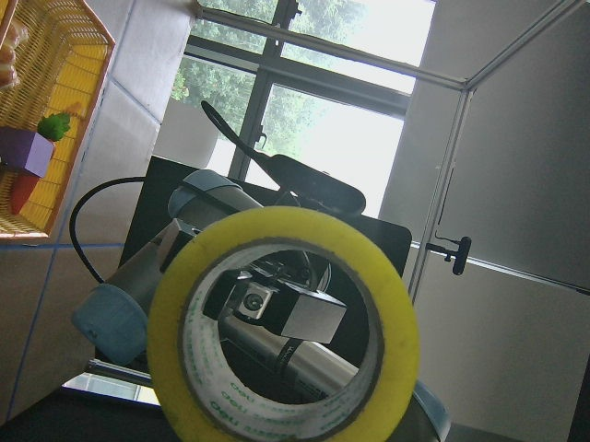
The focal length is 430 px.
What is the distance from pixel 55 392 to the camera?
1.213 meters

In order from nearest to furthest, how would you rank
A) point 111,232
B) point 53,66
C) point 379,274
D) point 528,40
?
point 379,274 → point 53,66 → point 528,40 → point 111,232

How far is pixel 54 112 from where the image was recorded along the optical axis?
0.775m

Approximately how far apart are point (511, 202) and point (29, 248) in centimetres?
244.9

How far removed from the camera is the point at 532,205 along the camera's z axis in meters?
2.511

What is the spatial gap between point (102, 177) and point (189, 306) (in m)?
1.024

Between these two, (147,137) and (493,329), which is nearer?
(147,137)

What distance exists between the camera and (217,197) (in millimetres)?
437

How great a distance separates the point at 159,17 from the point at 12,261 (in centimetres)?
72.4

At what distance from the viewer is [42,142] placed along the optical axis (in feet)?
2.230

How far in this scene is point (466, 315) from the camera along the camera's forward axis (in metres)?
2.434

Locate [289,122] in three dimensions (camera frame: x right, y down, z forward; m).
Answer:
(-0.043, -0.682, 2.876)

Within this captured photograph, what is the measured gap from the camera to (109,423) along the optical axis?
3.925ft

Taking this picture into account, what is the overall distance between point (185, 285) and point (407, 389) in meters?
0.088

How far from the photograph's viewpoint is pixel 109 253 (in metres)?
1.256

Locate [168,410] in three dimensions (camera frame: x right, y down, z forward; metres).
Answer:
(-0.049, 0.072, 0.165)

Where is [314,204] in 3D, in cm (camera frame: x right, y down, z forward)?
(1.6, -1.5, 35.4)

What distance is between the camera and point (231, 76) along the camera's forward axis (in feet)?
9.549

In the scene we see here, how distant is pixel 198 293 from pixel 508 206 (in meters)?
2.674

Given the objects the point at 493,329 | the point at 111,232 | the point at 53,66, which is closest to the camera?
the point at 53,66

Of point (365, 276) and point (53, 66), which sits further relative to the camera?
point (53, 66)

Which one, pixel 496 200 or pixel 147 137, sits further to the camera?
pixel 496 200
